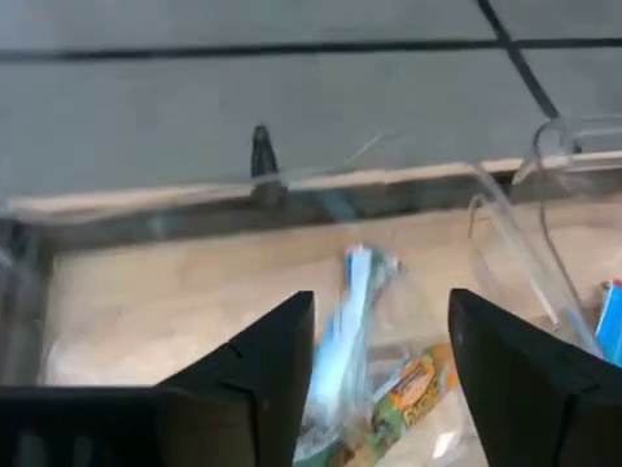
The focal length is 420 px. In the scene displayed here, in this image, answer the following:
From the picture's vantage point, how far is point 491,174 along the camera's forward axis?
310mm

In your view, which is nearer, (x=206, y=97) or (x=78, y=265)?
(x=78, y=265)

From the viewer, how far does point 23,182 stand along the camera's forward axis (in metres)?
1.25

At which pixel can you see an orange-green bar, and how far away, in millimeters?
(406, 387), 211 millimeters

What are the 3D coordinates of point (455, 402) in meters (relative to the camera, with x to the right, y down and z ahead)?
(0.079, 0.092, 0.220)

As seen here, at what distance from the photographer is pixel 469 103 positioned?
1.64m

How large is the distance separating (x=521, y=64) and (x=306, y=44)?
973 mm

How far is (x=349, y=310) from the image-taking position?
23.9 centimetres

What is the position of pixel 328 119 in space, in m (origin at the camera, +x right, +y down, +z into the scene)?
(0.068, -0.412, 1.530)

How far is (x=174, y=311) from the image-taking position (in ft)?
0.78

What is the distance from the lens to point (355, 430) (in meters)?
0.19

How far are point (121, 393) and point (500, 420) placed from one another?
66mm

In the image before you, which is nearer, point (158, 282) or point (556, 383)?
point (556, 383)

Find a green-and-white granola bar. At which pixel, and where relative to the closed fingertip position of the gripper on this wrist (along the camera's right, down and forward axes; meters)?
(350, 324), offset (0.003, 0.030, 0.122)

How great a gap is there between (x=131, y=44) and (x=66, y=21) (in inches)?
10.99

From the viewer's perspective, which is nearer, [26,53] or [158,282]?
[158,282]

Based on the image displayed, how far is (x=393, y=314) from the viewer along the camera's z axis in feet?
0.81

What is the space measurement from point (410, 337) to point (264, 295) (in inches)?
3.44

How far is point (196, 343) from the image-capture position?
0.23 meters
